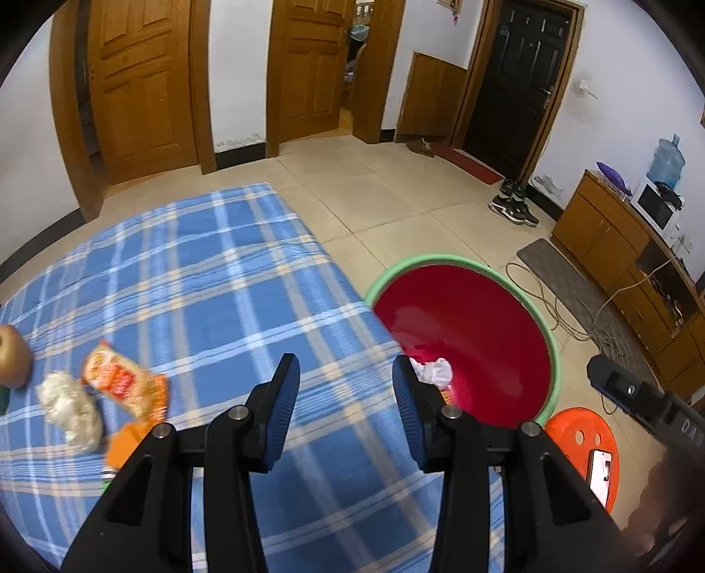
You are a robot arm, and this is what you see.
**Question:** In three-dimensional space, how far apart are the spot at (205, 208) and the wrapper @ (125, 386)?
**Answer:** 24.8 centimetres.

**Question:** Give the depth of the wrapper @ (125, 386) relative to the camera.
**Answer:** 14.4 centimetres.

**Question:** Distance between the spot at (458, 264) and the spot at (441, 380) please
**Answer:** 22.4 centimetres.

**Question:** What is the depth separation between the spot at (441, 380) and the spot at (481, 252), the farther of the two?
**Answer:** 80.6 centimetres.

